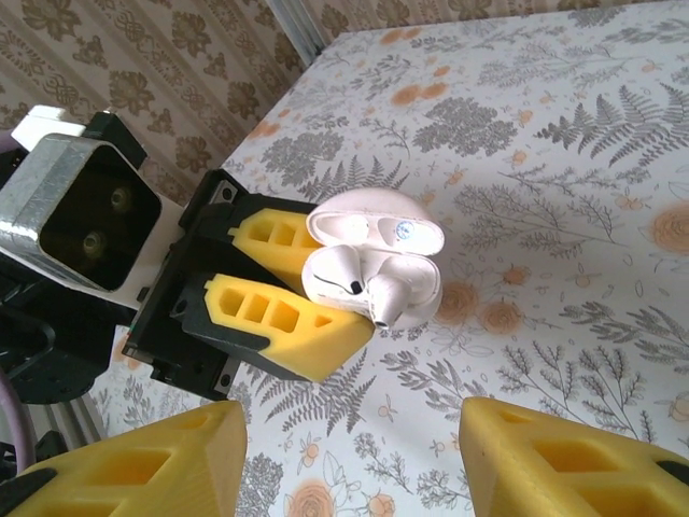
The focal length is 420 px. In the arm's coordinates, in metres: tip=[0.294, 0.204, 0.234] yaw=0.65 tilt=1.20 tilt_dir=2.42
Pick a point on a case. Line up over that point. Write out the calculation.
Case: pixel (415, 287)
Spot straight below the gripper: below the picture
Gap right in the picture ≈ 0.012 m
Gap up in the picture ≈ 0.050 m
Picture right, in the arm's axes = (cos(yaw), sin(yaw)) = (cos(0.65), sin(0.65)) = (0.796, 0.605)
Picture up, in the arm's axes = (-sin(yaw), cos(yaw)) = (-0.605, 0.796)
Move = gap right × picture right + gap up × picture up = 0.012 × (0.796, 0.605) + 0.050 × (-0.605, 0.796) = (-0.021, 0.047) m
New position = tip + move = (0.294, 0.204) + (-0.021, 0.047) = (0.273, 0.251) m
Length of the move = √((-0.021)² + 0.047²) = 0.051 m
Lined up already (within 0.02 m)? 0.051 ≥ 0.02, so no
